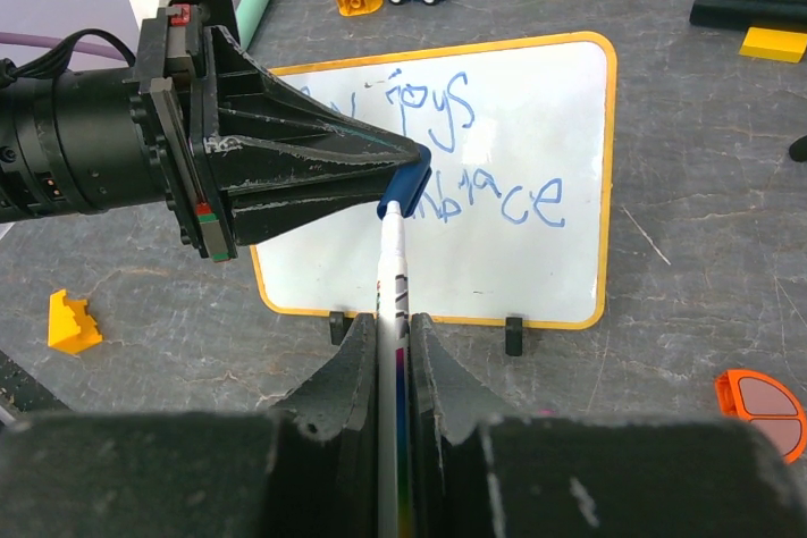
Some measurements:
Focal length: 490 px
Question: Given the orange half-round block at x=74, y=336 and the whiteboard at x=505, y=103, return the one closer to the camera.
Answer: The whiteboard

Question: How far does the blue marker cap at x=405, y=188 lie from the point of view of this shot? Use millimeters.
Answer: About 196 mm

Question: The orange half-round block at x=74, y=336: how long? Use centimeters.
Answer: About 7.0 cm

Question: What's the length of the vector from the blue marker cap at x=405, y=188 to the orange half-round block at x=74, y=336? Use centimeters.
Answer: About 47.1 cm

